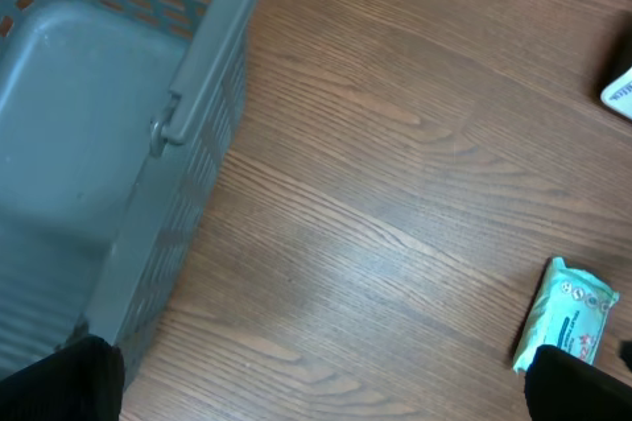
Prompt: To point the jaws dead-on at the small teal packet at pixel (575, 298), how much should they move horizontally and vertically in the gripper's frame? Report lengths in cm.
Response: Move 26.2 cm to the right and 20.1 cm down.

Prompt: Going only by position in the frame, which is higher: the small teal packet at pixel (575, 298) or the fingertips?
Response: In the frame, the small teal packet at pixel (575, 298) appears higher than the fingertips.

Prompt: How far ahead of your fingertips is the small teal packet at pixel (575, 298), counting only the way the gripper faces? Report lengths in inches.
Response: Roughly 11.2 in ahead of the tips.

